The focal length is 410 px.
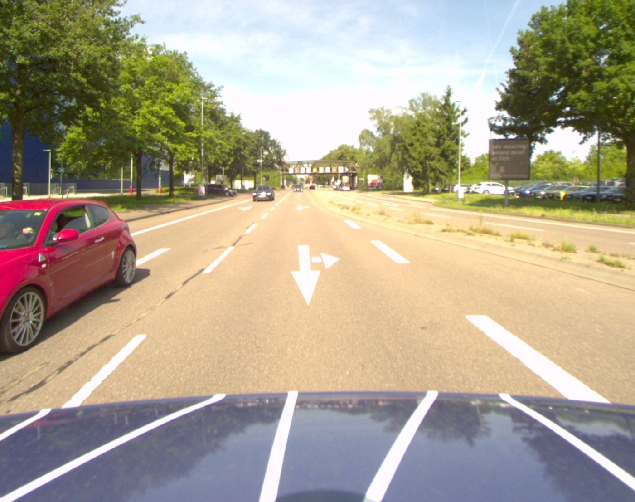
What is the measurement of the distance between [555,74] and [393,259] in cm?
1875

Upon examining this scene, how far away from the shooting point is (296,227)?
1567 cm

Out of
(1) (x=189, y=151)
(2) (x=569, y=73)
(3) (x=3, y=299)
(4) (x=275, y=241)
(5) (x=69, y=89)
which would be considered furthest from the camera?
(1) (x=189, y=151)

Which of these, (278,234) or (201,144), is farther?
(201,144)

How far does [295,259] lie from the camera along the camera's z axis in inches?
359

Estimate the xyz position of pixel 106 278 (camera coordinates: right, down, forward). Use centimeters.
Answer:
(-298, 37, 575)

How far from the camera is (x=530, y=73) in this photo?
866 inches

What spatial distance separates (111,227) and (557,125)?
1127 inches

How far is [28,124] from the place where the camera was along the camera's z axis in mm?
22837

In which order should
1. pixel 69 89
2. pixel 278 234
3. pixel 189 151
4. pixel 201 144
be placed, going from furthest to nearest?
pixel 201 144, pixel 189 151, pixel 69 89, pixel 278 234

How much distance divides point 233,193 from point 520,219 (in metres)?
36.4

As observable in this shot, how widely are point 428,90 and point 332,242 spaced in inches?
2319

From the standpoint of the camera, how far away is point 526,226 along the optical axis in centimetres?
1689

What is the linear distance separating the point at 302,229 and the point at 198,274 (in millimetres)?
7211

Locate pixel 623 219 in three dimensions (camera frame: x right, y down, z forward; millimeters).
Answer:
(13603, -1518, 19315)

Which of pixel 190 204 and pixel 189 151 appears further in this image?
pixel 189 151

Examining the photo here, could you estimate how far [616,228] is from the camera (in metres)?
17.7

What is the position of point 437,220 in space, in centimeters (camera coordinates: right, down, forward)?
(534, -148, 1903)

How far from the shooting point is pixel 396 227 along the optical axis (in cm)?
1352

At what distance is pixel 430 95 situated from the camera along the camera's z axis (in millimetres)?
63302

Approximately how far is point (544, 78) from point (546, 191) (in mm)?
20068

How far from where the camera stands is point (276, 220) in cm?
1857

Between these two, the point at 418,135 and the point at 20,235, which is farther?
the point at 418,135
